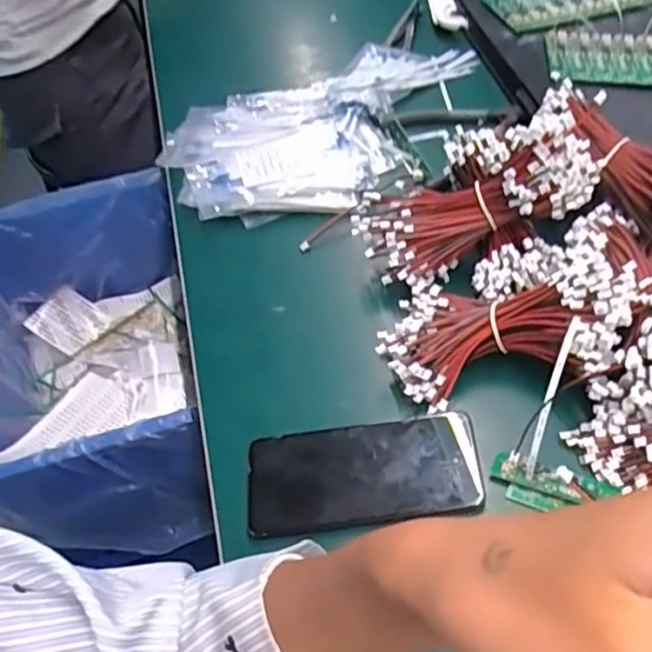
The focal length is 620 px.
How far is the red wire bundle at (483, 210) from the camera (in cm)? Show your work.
Opposite edges: (365, 253), (593, 153)
Actual size ~ 19.1 cm
Size in pixels = sqrt((593 - 365)**2 + (253 - 153)**2) = 249 px
Depth = focal length * actual size / size in pixels = 620 * 19.1 / 249 = 47.6 cm
